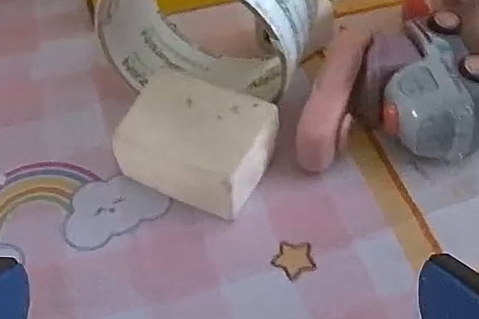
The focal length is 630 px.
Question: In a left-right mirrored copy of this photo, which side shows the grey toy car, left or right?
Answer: left

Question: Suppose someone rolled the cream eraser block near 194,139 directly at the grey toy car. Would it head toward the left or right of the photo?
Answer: right

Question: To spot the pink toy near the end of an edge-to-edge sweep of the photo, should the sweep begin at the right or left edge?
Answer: left

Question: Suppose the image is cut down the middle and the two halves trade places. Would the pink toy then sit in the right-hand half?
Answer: no

